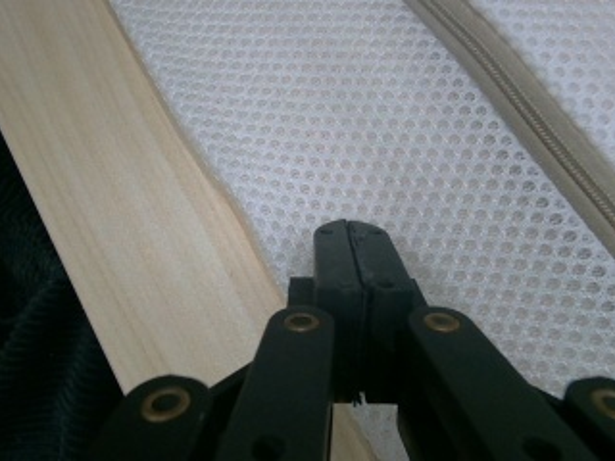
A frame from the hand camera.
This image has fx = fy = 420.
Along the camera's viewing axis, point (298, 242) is 117 mm out.
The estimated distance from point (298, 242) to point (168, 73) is 70 mm.
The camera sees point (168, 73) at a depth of 133 mm.
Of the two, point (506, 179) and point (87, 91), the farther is point (87, 91).
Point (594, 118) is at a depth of 107 mm.
